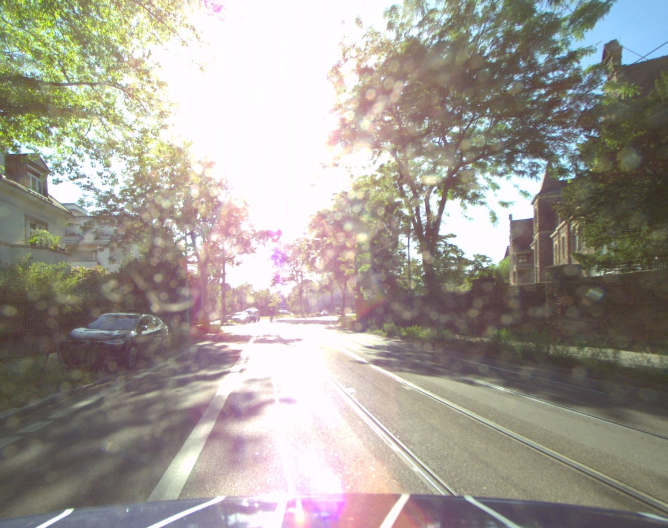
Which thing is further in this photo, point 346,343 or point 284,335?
point 284,335

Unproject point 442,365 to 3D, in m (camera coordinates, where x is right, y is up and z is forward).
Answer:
(3.10, -3.04, 10.80)

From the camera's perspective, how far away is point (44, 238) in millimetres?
19586

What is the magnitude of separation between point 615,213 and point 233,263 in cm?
3318

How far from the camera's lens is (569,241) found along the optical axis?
47.5 m

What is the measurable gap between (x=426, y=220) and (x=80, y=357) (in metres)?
13.3

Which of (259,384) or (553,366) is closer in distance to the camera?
(259,384)

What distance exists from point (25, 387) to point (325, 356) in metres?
8.69

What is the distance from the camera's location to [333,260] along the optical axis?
140ft

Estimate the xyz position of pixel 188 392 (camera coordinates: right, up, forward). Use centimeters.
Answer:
(-312, -273, 702)

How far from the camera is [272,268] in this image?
71.9m

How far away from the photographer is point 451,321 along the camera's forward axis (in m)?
21.3

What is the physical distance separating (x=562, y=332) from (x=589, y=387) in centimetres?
622

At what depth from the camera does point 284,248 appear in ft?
233

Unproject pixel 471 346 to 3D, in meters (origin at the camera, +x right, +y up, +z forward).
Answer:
(4.82, -3.04, 13.46)

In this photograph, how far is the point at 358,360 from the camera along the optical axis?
11.7m

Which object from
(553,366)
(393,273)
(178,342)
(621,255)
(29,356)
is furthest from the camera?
(393,273)

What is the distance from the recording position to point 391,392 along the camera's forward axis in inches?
281

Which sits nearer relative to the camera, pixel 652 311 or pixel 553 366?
pixel 553 366

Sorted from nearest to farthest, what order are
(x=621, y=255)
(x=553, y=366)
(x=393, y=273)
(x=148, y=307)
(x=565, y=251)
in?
(x=553, y=366) → (x=621, y=255) → (x=148, y=307) → (x=565, y=251) → (x=393, y=273)

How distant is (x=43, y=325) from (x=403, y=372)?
12742 millimetres

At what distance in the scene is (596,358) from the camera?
29.2ft

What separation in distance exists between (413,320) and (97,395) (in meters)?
22.4
